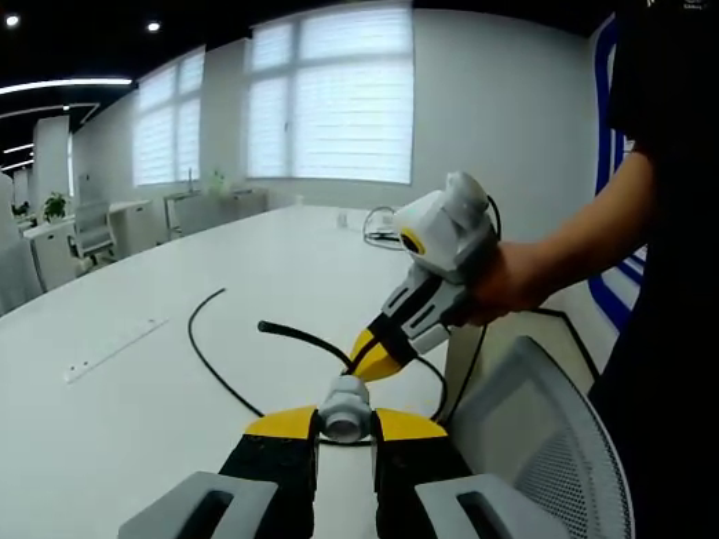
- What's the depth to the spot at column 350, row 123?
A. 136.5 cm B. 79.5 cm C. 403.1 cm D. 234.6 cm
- D
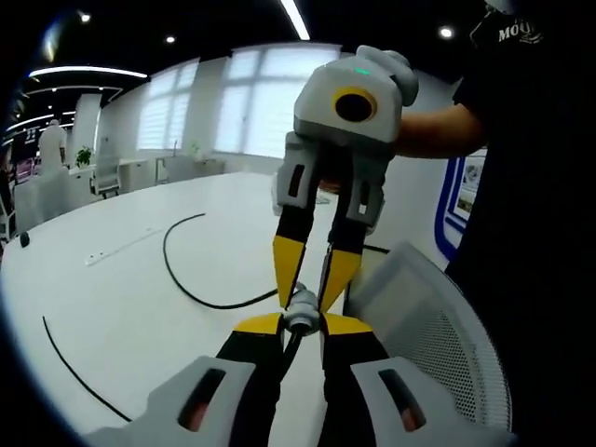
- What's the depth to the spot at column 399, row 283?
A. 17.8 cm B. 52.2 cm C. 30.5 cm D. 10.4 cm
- C
